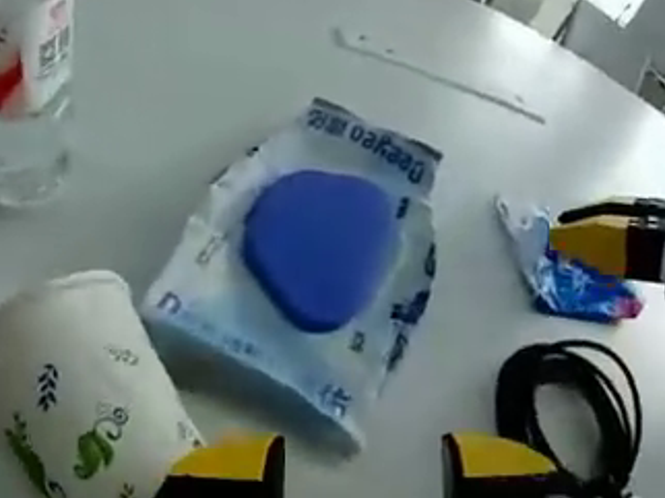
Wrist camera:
From the camera's view, which of the two is not the rightmost: the paper cup or the pale blue wipes pack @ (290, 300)?
=> the paper cup
Turn this photo 90° to the right: does the pale blue wipes pack end up above or below the paper cup?
=> below
Suppose the pale blue wipes pack and the paper cup traded spots. Would the pale blue wipes pack then be farther from the camera than the paper cup?
=> no
